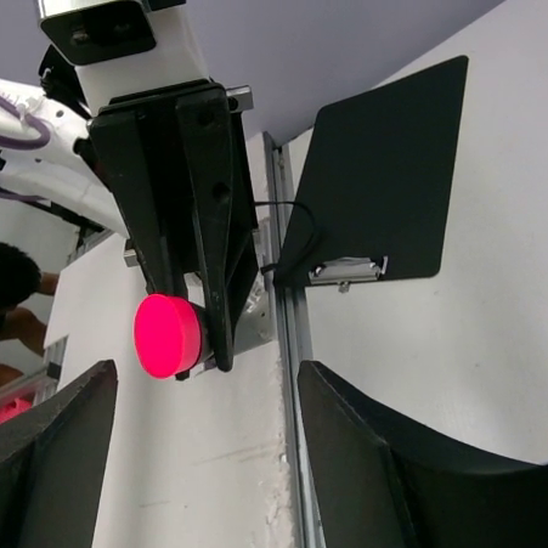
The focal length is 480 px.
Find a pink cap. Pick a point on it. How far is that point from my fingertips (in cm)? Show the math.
Where the fingertips would meet: at (206, 370), depth ≈ 14.9 cm
Pink cap: at (168, 337), depth ≈ 14.5 cm
Ahead = object depth − fingertip depth = 14.5 − 14.9 = -0.4 cm
Right of the fingertips ≈ -1.1 cm
Down from the fingertips ≈ -1.0 cm
Distance = √(ahead² + right² + down²) = √((-0.4)² + (-1.1)² + (-1.0)²) = 1.5 cm
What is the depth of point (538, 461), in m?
0.36
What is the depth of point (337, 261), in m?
0.57
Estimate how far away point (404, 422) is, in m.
0.09
